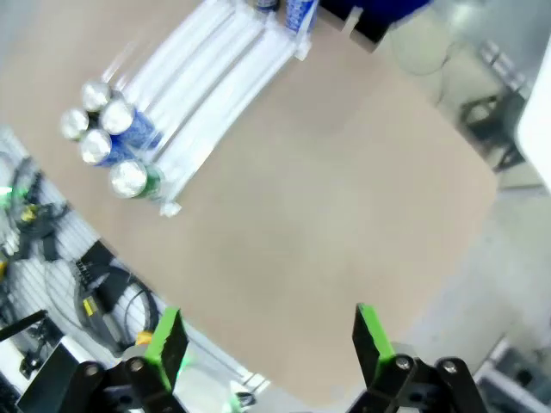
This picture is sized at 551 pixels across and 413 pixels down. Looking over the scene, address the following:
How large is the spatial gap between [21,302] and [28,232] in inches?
9.21

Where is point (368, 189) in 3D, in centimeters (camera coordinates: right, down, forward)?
(16.2, -4.3, 53.4)

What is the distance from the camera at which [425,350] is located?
1.467 meters

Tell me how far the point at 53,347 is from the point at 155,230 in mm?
533

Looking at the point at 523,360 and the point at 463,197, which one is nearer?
the point at 463,197

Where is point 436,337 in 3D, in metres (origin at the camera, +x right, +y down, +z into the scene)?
(0.875, 0.677, 1.469)

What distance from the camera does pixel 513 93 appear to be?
3.296 ft

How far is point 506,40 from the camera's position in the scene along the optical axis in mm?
1445

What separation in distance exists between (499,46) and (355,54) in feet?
5.854

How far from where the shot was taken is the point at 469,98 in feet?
4.761

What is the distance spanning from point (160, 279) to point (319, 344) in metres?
0.314

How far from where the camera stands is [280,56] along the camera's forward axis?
0.518 metres

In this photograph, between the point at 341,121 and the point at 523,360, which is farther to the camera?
the point at 523,360

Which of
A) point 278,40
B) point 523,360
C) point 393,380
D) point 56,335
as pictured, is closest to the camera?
point 393,380

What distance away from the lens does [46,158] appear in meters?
0.530

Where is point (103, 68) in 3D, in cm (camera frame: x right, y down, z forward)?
(-35.4, -29.9, 52.6)

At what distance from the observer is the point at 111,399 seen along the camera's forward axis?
0.274ft

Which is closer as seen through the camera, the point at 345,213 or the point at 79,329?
the point at 345,213

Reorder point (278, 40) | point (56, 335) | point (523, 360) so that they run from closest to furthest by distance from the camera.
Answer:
point (278, 40), point (56, 335), point (523, 360)

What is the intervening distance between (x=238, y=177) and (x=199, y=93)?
17.0cm

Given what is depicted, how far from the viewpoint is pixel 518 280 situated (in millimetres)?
1478

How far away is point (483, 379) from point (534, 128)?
1550 mm

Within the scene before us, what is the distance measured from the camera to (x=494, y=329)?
1477 mm
